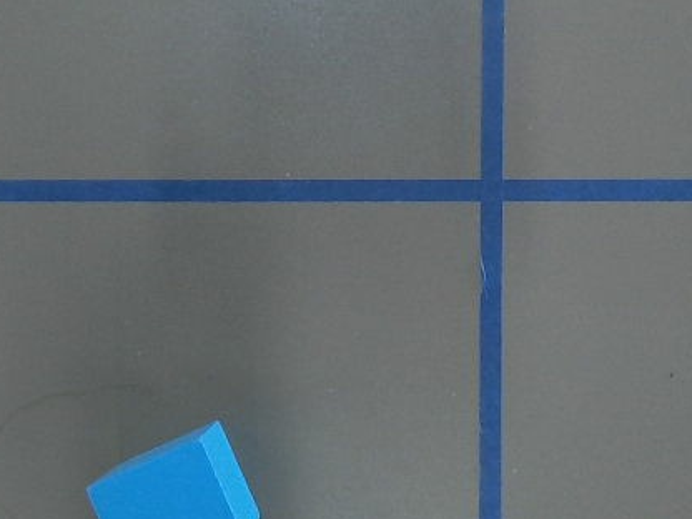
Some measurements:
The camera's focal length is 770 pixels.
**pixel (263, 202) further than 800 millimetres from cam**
no

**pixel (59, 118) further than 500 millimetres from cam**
no

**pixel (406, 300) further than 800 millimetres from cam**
no

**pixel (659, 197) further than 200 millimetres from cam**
yes

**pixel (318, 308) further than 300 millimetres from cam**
yes

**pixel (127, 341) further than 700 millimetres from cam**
no

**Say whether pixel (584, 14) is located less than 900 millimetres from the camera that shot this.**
yes

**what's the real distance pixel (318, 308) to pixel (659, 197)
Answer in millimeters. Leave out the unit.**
167

